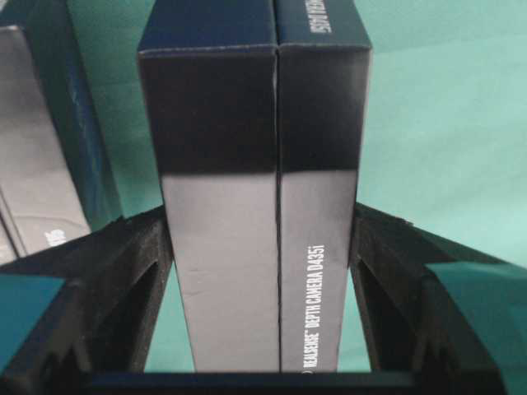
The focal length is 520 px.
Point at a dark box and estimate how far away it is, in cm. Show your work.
Position in the image: (256, 164)
Opposite edges: (162, 186), (356, 186)
Span in pixels = 356 - 162 = 194 px
Physical span ≈ 5.1 cm
Depth = focal length · physical span / span in pixels = 520 · 5.1 / 194 = 13.7 cm
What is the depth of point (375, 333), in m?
0.135
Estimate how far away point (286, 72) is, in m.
0.118
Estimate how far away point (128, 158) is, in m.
0.249
